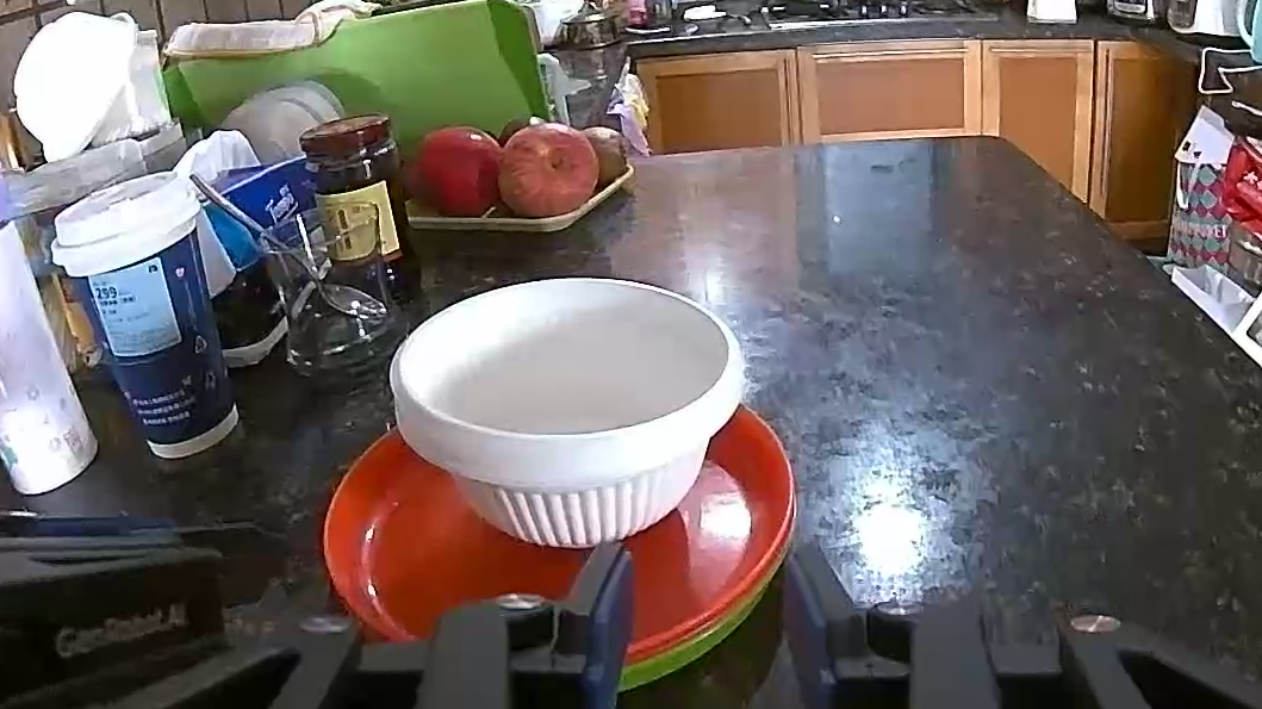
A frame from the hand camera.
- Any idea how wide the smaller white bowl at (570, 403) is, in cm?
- Close to 11.9 centimeters.
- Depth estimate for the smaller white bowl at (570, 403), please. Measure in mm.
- I'd say 377 millimeters.
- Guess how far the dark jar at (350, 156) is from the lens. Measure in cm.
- Approximately 57.1 centimeters.
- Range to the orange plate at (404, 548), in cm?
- The depth is 35.5 centimeters.
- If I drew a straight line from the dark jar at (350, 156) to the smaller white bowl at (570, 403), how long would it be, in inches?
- Estimated: 12.4 inches.
